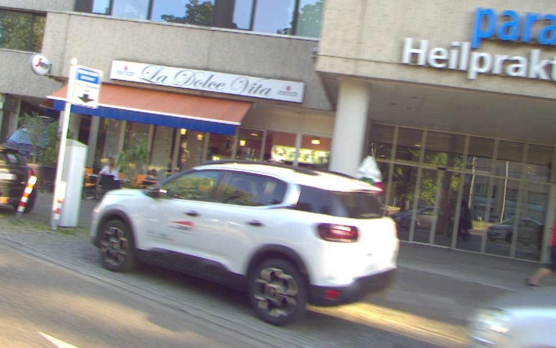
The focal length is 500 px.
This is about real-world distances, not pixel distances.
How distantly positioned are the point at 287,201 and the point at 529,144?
39.2ft

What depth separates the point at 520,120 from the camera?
11.5 metres

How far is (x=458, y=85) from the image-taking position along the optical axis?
9456mm

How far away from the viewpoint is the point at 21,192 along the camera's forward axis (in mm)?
10054

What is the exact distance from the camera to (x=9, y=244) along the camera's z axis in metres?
8.05

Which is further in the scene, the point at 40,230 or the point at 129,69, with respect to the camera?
the point at 129,69

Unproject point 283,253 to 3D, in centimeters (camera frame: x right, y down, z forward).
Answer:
(7, 82, 537)

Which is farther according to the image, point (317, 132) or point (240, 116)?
point (317, 132)

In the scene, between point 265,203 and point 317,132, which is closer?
point 265,203

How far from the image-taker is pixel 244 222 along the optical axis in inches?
227

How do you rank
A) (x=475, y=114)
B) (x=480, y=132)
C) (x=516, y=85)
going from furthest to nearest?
1. (x=480, y=132)
2. (x=475, y=114)
3. (x=516, y=85)

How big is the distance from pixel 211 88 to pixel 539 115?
9.03 meters

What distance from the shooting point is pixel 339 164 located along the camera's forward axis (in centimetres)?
1033

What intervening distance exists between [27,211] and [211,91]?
20.2ft

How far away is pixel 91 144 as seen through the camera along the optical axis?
57.1ft

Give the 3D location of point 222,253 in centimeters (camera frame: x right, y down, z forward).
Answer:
(-64, 90, 592)

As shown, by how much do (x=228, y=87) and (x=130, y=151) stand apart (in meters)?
4.43

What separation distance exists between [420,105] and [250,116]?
636 cm

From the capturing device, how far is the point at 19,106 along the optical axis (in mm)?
25806

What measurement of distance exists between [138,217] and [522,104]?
304 inches

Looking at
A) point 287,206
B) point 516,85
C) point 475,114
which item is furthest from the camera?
point 475,114

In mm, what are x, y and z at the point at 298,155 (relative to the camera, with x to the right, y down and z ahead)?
(679, -567, 16098)

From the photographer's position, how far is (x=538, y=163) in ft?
58.7
